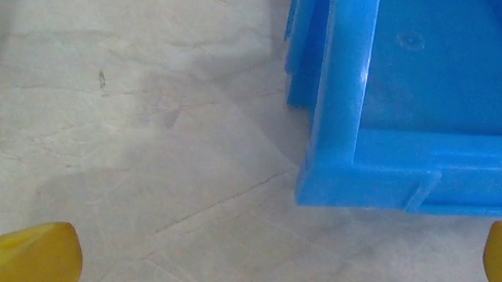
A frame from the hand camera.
gripper axis vs the blue tray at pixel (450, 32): inside 5 cm?
no
What forward distance along the gripper's pointing direction separates the fingertips from the blue tray? (in cm) No need to be exact.
17 cm
